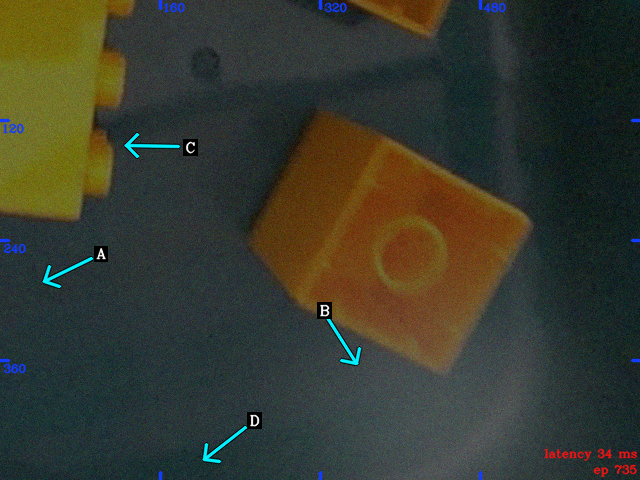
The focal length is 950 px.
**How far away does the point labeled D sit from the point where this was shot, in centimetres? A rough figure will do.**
21 cm

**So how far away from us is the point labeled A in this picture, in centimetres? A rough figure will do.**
19 cm

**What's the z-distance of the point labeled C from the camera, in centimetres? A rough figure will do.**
19 cm

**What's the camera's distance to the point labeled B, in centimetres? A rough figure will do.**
22 cm

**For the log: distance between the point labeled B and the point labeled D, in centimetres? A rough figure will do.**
4 cm

